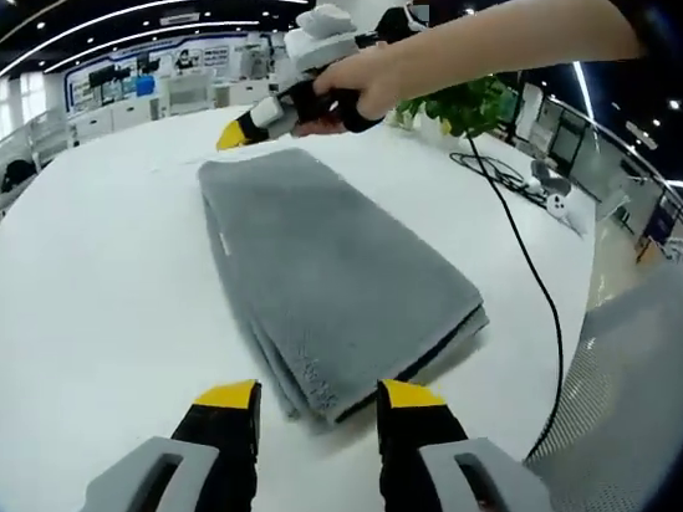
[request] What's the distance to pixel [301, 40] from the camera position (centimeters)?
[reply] 19.6 cm
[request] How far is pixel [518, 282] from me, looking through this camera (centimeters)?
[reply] 26.6 cm
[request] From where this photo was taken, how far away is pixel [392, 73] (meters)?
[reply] 0.177 m
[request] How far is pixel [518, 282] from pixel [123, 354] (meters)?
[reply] 0.395 m
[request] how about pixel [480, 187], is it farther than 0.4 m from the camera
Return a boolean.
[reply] true
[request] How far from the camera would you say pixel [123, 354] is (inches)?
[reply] 5.1 in
